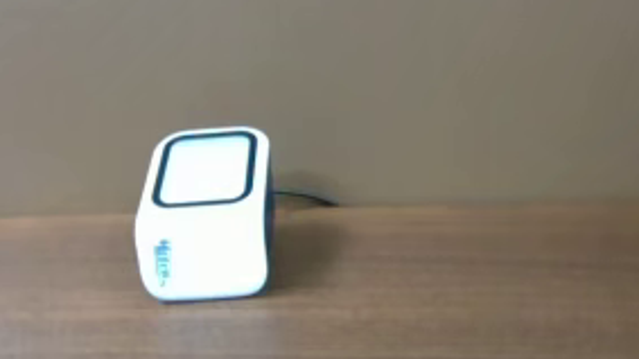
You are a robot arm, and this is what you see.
Q1. Camera distance of the surface at (450, 174)? Tell me briefly.
A1. Looks like 62.2 centimeters.

Q2. Camera distance of the surface at (247, 154)? Tell me briefly.
A2. Looks like 55.2 centimeters.

Q3. Camera distance of the surface at (312, 314)? Tell me briefly.
A3. Looks like 48.5 centimeters.

Q4. Camera distance of the surface at (504, 272)? Tell me briefly.
A4. Looks like 51.3 centimeters.

